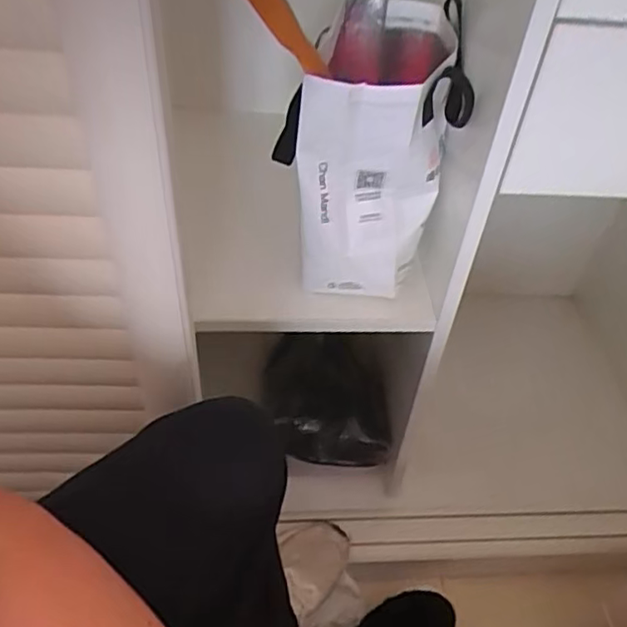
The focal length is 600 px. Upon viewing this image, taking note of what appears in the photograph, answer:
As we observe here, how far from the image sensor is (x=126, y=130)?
1.353 feet

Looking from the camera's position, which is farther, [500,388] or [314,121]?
[500,388]

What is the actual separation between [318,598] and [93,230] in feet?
1.99

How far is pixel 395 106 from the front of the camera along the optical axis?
1.710ft

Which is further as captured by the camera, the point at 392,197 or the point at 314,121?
the point at 392,197

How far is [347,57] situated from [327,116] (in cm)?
19.7

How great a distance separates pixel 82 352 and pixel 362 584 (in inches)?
23.87

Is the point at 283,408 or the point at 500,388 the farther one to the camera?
the point at 500,388

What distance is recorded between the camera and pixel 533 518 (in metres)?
0.97

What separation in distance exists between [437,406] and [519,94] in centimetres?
67.7

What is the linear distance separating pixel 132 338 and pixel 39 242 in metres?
0.12

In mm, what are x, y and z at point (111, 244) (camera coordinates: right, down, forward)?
(-160, -55, 483)

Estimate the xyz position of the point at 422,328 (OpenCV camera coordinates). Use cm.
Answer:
(12.5, 1.7, 68.9)

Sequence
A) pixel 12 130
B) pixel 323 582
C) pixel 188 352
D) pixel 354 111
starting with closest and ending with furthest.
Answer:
pixel 12 130
pixel 354 111
pixel 188 352
pixel 323 582

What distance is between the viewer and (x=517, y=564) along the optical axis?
0.96m

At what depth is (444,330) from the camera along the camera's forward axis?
0.70 m

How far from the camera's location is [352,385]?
3.247 ft

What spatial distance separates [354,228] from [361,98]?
0.16m

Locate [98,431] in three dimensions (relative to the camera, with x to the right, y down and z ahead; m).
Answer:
(-0.235, 0.129, 0.674)

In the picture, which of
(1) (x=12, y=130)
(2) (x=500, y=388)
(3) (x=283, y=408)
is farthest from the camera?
(2) (x=500, y=388)

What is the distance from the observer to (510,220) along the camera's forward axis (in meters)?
0.58

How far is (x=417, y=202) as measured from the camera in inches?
25.09

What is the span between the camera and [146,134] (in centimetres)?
41.8
